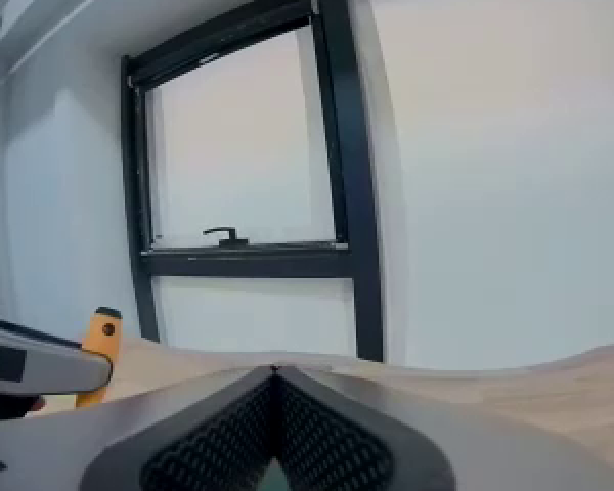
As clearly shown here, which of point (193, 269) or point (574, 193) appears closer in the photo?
point (574, 193)

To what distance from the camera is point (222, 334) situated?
104.7 centimetres

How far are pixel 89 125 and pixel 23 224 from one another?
0.538 m

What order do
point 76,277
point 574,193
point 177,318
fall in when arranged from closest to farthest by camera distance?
1. point 574,193
2. point 76,277
3. point 177,318

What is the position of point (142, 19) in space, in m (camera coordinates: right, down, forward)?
(-0.553, -0.754, 0.795)

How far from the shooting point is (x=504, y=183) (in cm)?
72.0

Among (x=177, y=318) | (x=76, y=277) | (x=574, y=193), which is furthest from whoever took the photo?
(x=177, y=318)

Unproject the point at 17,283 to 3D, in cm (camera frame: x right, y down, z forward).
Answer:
(-129.8, 20.8, 107.8)

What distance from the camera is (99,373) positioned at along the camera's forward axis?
0.578 ft

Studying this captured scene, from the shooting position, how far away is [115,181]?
99.8 cm

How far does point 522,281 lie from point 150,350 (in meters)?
0.936

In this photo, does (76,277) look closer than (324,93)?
No

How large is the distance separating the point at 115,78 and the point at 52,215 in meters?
0.571

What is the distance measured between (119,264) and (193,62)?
77.4cm

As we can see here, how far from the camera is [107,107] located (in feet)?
3.089

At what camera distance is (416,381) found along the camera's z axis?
0.484m

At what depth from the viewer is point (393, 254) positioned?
0.844 m

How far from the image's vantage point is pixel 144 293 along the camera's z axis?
1.079 metres

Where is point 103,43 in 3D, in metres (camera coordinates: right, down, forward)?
(-0.755, -0.736, 0.865)

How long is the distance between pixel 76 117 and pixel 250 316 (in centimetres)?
91.0

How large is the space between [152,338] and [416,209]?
1034mm

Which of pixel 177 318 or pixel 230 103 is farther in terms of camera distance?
pixel 177 318

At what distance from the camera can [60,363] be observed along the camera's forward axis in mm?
153
